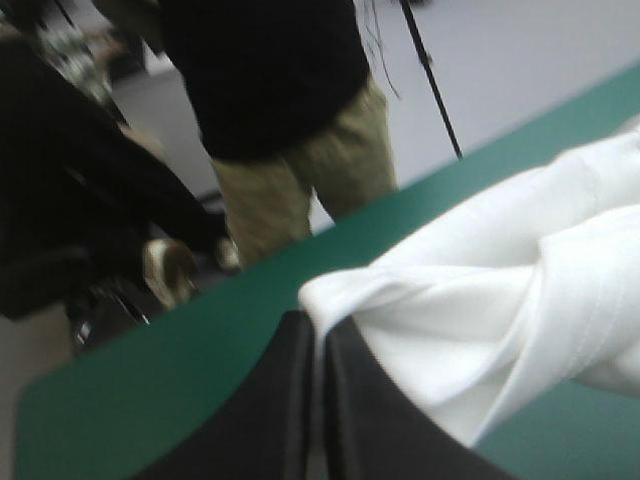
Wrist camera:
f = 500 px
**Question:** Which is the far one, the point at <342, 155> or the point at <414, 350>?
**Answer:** the point at <342, 155>

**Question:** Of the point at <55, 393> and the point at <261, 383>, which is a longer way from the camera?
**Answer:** the point at <55, 393>

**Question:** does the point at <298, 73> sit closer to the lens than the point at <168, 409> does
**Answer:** no

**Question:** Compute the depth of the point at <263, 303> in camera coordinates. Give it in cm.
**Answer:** 73.1 centimetres

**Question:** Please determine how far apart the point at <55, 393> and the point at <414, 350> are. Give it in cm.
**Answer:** 73.9 centimetres

